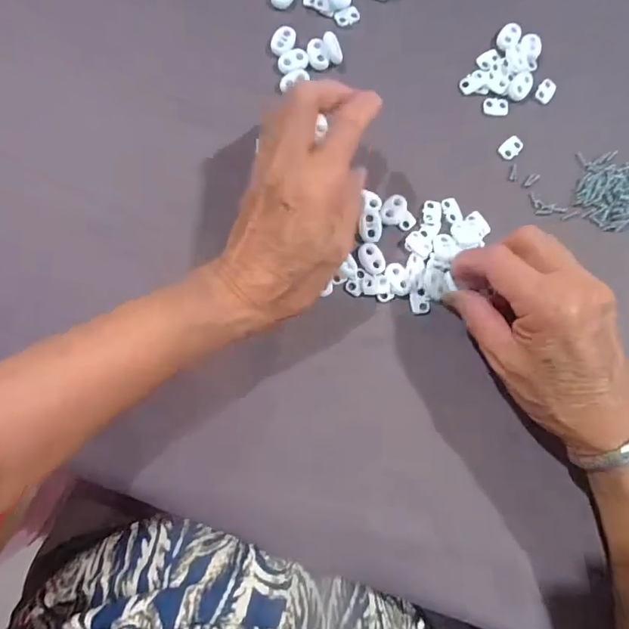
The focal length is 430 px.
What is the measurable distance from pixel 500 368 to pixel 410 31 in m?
0.261

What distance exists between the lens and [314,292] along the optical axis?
24.8 centimetres

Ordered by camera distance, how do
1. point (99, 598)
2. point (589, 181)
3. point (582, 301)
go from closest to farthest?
point (582, 301)
point (99, 598)
point (589, 181)

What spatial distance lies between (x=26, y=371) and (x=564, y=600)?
36.0cm

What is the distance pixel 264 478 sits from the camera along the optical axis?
280 mm

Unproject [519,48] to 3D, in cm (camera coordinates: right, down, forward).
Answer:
(15.3, -19.9, 32.2)

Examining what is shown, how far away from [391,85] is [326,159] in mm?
136

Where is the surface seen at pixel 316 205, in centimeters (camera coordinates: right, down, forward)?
(0.1, -5.7, 22.6)

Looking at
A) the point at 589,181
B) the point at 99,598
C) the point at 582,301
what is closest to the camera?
the point at 582,301

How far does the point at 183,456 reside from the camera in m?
0.270

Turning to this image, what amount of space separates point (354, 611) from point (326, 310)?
200 mm

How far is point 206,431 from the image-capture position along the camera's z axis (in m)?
0.271

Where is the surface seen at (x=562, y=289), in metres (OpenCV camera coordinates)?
(0.128, -0.013, 0.223)

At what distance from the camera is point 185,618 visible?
24.0cm

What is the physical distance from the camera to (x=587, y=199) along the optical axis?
31.3 cm

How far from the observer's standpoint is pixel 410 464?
276 mm

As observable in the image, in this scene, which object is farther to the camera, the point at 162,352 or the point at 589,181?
the point at 589,181

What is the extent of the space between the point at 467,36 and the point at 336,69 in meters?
0.107

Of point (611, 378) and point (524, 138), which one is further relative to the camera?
point (524, 138)

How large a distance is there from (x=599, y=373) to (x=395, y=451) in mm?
124

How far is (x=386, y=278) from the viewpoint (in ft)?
0.943

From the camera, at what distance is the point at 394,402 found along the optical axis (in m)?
0.281

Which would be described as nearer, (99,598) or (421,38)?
(99,598)
